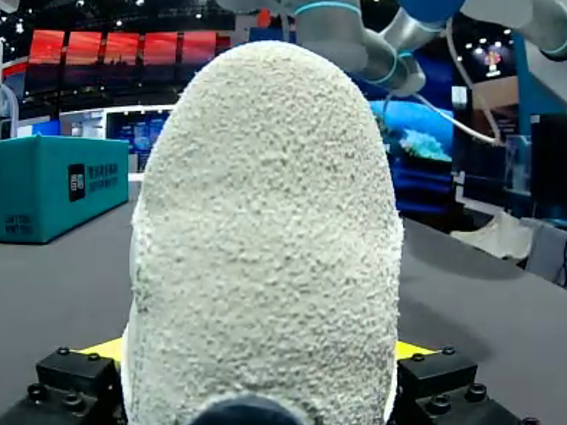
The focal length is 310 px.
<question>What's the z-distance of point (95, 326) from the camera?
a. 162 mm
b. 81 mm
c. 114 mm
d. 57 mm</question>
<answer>a. 162 mm</answer>
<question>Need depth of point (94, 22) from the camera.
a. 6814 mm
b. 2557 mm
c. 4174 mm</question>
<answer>c. 4174 mm</answer>
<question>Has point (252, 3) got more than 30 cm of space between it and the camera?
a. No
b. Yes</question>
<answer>b. Yes</answer>
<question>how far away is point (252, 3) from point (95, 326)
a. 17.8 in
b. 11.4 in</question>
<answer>a. 17.8 in</answer>
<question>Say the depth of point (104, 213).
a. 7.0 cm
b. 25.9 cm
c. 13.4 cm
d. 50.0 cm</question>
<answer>d. 50.0 cm</answer>
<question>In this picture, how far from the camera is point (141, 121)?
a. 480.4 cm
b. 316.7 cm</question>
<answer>a. 480.4 cm</answer>
